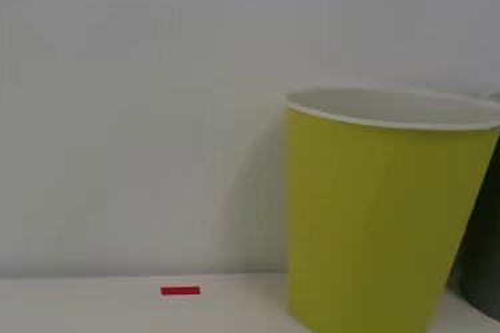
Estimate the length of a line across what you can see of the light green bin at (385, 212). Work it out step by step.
Actual size ≈ 16.8 cm
Opposite edges: (286, 213), (466, 224)
Size in pixels = √((466 - 286)² + (224 - 213)²) = 180 px
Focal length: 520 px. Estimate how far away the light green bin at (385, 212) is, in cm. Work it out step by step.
Depth = focal length × actual size / size in pixels = 520 × 16.8 / 180 = 48.5 cm
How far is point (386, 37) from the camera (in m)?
0.569
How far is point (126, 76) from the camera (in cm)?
55.3
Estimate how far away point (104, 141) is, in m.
0.578
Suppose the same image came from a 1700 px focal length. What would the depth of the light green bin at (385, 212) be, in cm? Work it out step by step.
Depth = focal length × actual size / size in pixels = 1700 × 16.8 / 180 = 158.7 cm
